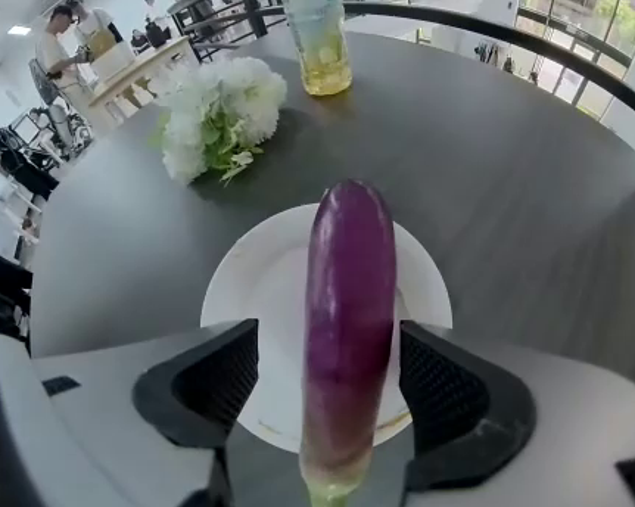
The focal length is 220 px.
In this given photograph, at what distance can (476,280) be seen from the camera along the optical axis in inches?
5.01

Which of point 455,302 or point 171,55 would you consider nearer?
point 455,302

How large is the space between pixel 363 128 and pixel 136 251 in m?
0.268

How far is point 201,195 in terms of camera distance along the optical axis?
20.8cm

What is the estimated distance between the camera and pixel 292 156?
0.204 meters

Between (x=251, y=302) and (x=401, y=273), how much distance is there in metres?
0.096

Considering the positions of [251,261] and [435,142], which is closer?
[251,261]

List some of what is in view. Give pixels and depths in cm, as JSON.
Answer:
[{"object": "eggplant", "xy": [348, 319], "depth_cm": 8.8}]

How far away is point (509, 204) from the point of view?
0.141 m

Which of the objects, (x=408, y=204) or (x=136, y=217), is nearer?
(x=408, y=204)

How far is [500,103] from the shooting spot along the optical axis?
0.186m

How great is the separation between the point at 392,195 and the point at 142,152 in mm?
380

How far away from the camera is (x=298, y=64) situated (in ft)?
0.998

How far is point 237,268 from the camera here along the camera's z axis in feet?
0.500

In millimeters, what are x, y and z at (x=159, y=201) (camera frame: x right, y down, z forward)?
(-181, -54, 221)

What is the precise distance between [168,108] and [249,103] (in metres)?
0.081

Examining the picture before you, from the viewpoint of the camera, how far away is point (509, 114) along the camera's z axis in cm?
17.8

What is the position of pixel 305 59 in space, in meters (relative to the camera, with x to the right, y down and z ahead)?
(-0.015, -0.223, 0.201)
